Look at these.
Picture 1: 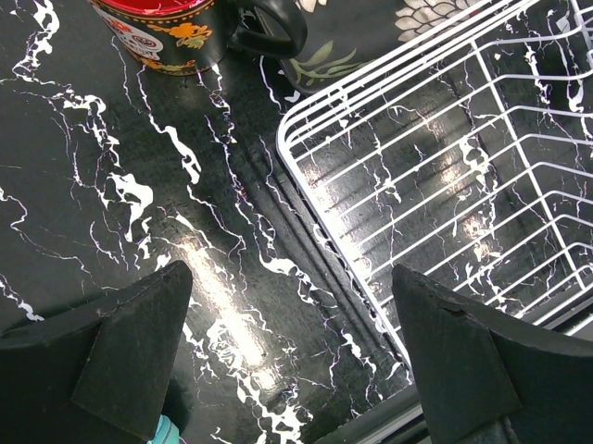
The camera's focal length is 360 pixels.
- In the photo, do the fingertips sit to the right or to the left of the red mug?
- right
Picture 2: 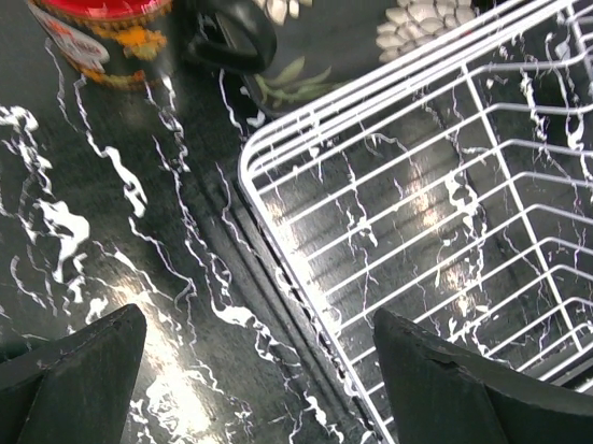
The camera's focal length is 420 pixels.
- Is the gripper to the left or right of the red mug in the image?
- right
